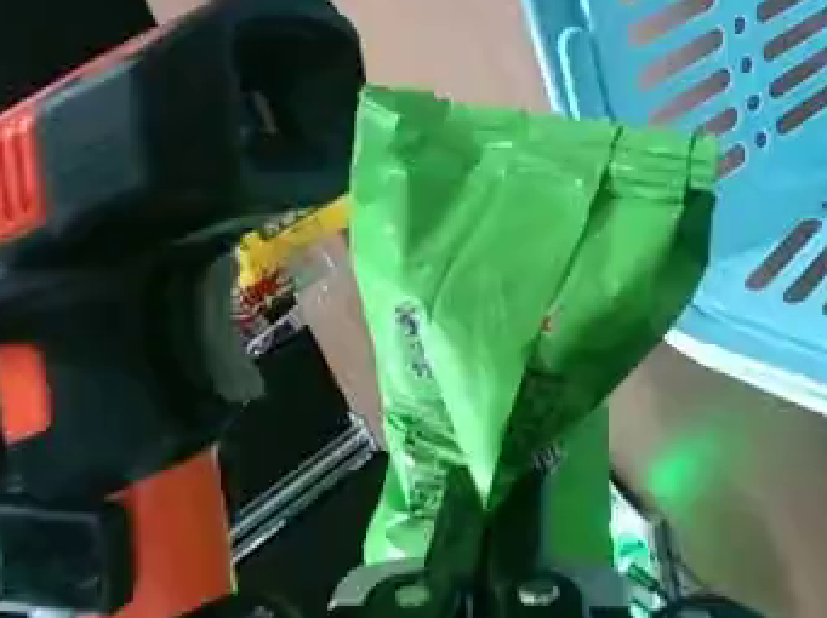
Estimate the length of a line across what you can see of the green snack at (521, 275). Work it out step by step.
Actual size ≈ 5.7 cm
Endpoints: (496, 502), (540, 117)
Size in the image = sqrt((540 - 496)^2 + (502 - 117)^2) = 388 px
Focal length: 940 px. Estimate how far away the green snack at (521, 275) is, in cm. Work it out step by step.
Depth = focal length * actual size / size in the image = 940 * 5.7 / 388 = 13.8 cm
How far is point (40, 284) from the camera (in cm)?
20.1
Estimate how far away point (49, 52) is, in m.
1.208
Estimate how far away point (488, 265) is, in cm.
13.7
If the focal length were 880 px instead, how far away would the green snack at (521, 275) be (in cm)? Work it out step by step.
Depth = focal length * actual size / size in the image = 880 * 5.7 / 388 = 12.9 cm
